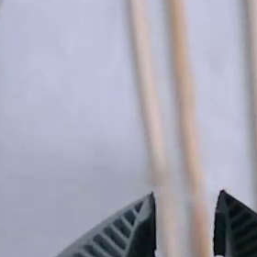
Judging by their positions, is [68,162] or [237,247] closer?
[237,247]

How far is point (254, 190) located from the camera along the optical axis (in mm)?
150

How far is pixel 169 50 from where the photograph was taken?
14.7cm

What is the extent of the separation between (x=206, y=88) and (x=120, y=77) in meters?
0.03

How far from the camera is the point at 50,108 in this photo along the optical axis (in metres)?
0.16

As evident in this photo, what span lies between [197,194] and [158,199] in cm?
1.5

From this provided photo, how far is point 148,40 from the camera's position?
0.484ft

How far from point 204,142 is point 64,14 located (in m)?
0.07

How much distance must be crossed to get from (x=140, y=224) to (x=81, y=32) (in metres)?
0.07

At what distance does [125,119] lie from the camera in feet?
0.51

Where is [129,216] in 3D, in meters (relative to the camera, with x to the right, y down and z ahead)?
(0.000, 0.026, 0.124)

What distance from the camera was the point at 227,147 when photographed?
0.15m

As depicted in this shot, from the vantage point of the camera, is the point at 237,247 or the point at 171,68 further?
the point at 171,68

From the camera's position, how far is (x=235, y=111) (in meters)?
0.15

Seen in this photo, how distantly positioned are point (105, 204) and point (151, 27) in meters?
0.07

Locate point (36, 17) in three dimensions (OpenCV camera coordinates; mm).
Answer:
(-33, -39, 154)

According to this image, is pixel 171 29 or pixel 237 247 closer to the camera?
pixel 237 247

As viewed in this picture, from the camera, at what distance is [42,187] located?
0.549 ft

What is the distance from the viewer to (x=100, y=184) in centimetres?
16.2

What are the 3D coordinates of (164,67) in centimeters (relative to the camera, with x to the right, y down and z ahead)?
(1.3, -2.2, 14.9)

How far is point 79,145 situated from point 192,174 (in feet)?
0.14
